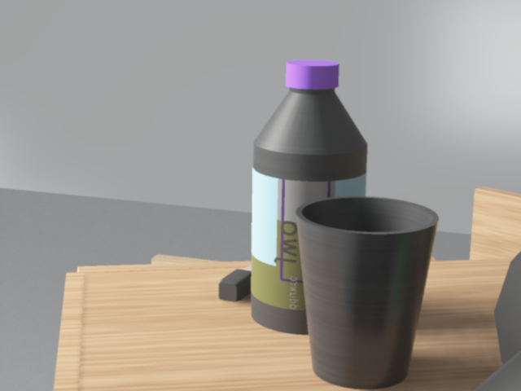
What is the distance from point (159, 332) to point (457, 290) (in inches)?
8.01

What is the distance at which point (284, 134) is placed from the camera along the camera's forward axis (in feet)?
1.789

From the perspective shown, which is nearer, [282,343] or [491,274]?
[282,343]

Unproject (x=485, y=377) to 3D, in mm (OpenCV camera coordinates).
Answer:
(118, 95, 511)

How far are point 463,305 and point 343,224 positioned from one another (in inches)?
5.07

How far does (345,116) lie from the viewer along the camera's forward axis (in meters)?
0.555

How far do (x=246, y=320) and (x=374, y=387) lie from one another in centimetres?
11.3

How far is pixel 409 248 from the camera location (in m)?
0.471

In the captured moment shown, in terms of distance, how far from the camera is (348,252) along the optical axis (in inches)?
18.47

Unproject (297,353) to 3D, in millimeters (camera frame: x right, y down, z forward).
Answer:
(20, 87, 537)

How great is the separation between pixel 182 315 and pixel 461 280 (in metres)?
0.196

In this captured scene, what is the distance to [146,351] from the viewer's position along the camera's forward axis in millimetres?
537

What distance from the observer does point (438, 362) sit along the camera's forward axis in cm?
52.9

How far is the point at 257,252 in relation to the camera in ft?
1.870

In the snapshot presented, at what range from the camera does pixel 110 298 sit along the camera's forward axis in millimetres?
616

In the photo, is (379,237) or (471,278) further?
(471,278)

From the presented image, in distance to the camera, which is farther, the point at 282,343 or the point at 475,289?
the point at 475,289
